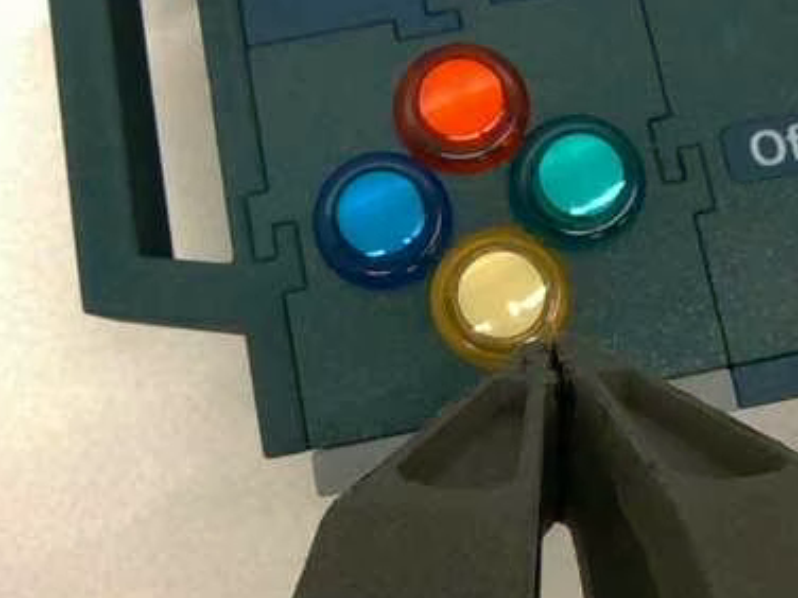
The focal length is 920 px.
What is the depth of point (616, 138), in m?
0.22
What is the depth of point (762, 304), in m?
0.22
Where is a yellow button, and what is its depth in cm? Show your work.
Position in the image: (501, 278)
Edge pixels: (436, 326), (558, 262)
Span in the image = √((558 - 436)² + (326 - 262)²) = 138 px
True span ≈ 3.2 cm
Distance = focal length × true span / span in the image = 920 × 3.2 / 138 = 21.3 cm
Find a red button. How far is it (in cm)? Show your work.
Position in the image: (463, 98)
Edge pixels: (395, 108), (527, 108)
Span in the image = 527 - 395 = 132 px
True span ≈ 3.1 cm
Distance = focal length × true span / span in the image = 920 × 3.1 / 132 = 21.6 cm
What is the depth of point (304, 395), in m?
0.21
